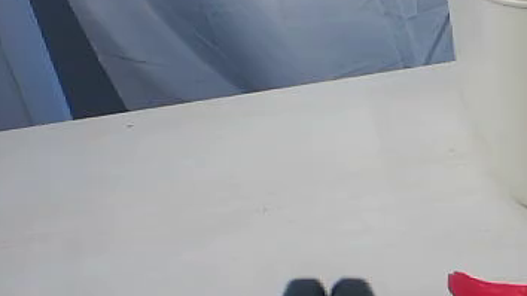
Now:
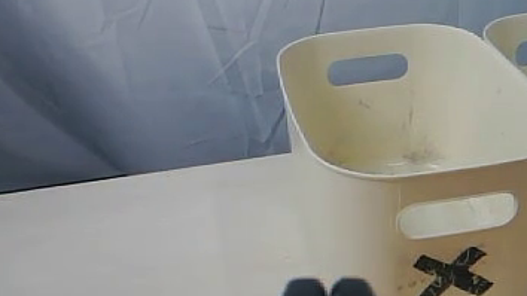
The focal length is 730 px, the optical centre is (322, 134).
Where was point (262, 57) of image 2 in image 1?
out of view
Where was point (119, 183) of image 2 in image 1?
[273, 94]
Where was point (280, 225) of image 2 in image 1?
[443, 123]
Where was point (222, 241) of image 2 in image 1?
[380, 139]
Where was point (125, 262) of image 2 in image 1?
[280, 158]
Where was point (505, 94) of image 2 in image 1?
out of view
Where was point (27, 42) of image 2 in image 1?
out of view
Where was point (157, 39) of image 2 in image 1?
out of view
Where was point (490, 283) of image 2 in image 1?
out of view
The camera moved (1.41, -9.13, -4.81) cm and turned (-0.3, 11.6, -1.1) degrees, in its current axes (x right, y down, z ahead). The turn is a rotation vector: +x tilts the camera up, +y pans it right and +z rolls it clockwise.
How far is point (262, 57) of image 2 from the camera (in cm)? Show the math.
In image 1: out of view, so can't triangulate
Depth ≈ 86.3 cm
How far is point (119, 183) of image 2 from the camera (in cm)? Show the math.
In image 1: (273, 94)
Lens distortion: small
With the camera's turn undone = (273, 94) rotated by (0.3, -11.6, 1.1) degrees = (121, 86)
Disparity in y = 86 - 183 = -97 px
Pixels from centre = 86 - 134 = -48 px
Depth = (focal length · move down - pixels from centre · move ahead) / disparity = (730 · (-9.13) - (-48) · (-4.81)) / (-97) = (-6664.9 - 230.88) / (-97) = -6895.78 / (-97) = 71.1 cm
